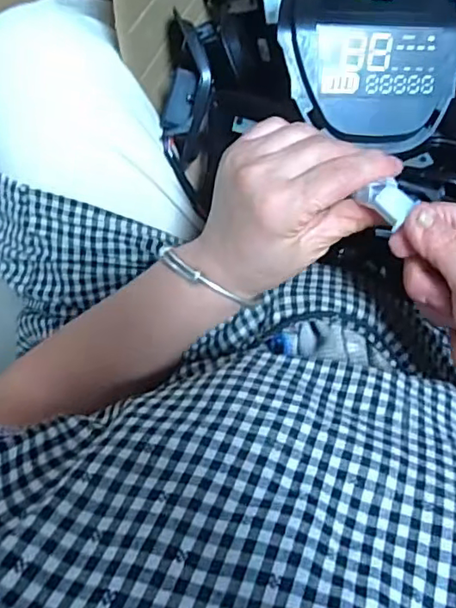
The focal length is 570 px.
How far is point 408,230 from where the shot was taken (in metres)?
0.290

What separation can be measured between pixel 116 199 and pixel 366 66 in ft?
0.676

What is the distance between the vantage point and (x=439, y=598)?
0.217m

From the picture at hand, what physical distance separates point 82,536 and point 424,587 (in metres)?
0.130

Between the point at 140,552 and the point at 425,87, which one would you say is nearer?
the point at 140,552

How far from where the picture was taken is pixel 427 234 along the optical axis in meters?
0.284

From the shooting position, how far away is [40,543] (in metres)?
0.226

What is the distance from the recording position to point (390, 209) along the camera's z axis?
29.6 centimetres

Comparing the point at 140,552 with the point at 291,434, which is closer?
the point at 140,552

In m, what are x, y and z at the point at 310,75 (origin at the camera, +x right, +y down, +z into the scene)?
(0.053, -0.147, 0.345)

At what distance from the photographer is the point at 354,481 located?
252 mm

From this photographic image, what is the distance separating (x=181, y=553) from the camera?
0.220 metres

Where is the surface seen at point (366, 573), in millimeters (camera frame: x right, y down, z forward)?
(52, 98, 219)

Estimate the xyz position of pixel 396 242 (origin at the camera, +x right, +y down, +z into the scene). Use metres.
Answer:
(0.093, -0.034, 0.304)

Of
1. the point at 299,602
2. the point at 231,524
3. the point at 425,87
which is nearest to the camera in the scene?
the point at 299,602

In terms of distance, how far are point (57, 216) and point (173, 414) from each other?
0.218 m

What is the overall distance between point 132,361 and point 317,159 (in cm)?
16.6

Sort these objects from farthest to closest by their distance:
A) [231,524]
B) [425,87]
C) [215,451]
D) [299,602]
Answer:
[425,87] > [215,451] > [231,524] > [299,602]

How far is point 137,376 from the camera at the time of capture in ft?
1.197

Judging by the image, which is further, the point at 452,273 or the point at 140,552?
the point at 452,273

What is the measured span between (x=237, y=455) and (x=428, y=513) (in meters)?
0.084

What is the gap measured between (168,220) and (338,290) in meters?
0.155

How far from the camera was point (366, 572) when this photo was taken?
21.9 cm
